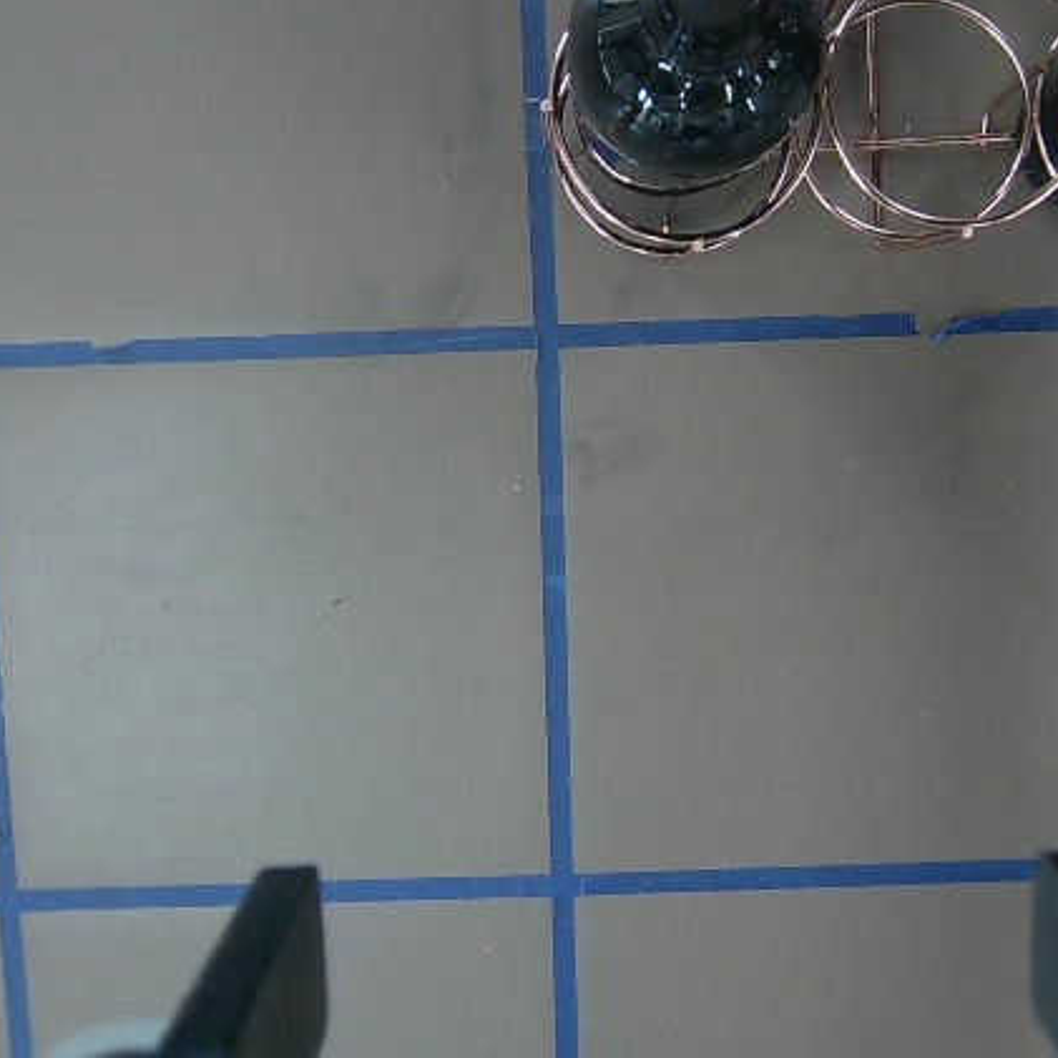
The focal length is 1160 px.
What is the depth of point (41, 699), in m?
0.502
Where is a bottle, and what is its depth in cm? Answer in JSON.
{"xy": [697, 26], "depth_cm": 27.7}
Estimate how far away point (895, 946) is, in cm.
51.1
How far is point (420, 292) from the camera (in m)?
0.483
